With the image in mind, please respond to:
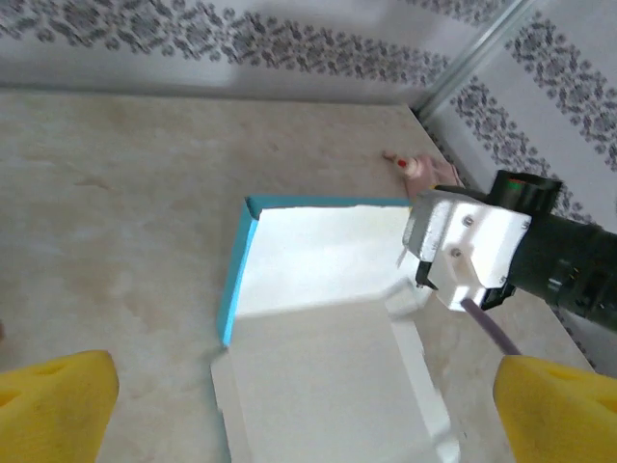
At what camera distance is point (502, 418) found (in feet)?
0.30

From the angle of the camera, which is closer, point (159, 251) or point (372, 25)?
point (159, 251)

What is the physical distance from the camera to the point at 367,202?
309mm

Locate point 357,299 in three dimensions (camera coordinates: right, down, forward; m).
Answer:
(0.061, 0.072, 0.423)

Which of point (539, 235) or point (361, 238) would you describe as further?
point (361, 238)

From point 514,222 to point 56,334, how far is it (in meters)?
0.33

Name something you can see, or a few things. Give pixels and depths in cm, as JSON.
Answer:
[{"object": "flat panel", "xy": [328, 376], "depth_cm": 36.4}]

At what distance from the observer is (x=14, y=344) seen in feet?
0.86

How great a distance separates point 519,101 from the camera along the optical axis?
0.67m

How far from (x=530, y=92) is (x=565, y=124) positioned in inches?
3.25

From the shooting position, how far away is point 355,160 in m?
0.57

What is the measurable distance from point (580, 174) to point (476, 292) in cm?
54.6

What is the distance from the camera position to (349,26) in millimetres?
529

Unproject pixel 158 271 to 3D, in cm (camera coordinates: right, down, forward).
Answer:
(-12.9, 3.3, 33.9)

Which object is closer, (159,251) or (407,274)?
(159,251)

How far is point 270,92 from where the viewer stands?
1.853 ft

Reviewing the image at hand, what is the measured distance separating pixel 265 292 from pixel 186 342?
0.08m

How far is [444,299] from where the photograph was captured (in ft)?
0.72
